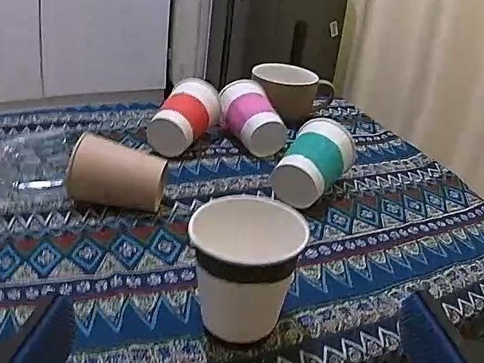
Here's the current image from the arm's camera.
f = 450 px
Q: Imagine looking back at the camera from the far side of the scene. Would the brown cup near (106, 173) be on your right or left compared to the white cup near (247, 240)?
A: right
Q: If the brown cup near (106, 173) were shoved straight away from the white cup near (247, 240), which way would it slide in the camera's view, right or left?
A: left
